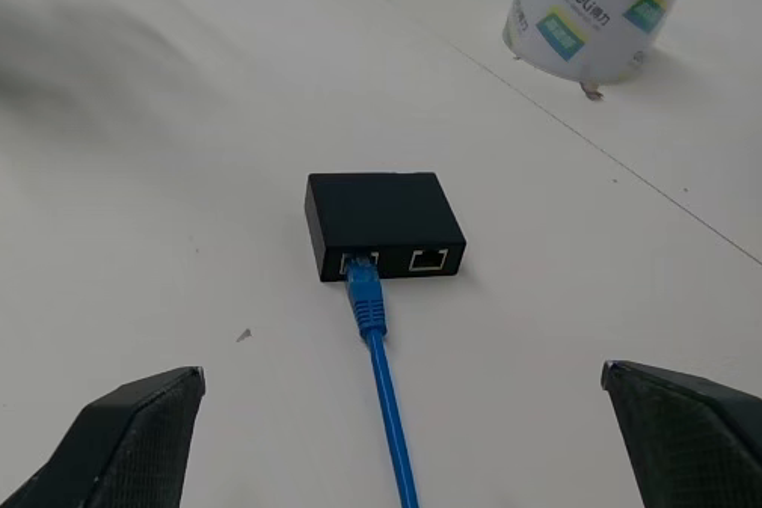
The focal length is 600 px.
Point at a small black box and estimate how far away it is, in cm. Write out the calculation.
Pixel: (391, 217)
Edge pixels: (309, 228), (457, 221)
Span in the image = sqrt((457 - 309)**2 + (228 - 221)**2) = 148 px
Actual span ~ 5.8 cm
Depth = focal length * actual span / span in the image = 600 * 5.8 / 148 = 23.5 cm
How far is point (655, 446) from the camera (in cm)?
8.7
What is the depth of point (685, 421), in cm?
7.9
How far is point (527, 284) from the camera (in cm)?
24.2
